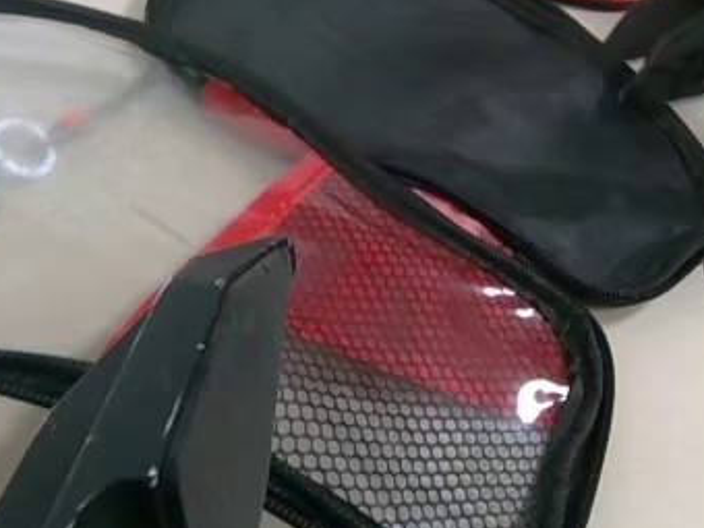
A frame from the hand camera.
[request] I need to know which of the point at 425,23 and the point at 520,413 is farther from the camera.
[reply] the point at 425,23
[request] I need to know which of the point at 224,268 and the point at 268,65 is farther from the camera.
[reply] the point at 268,65
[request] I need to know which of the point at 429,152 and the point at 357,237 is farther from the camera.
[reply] the point at 429,152
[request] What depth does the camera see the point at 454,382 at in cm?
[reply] approx. 23.2 cm
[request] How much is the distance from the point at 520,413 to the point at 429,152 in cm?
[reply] approx. 11.8 cm
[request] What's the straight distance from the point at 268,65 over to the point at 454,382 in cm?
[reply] approx. 16.8 cm
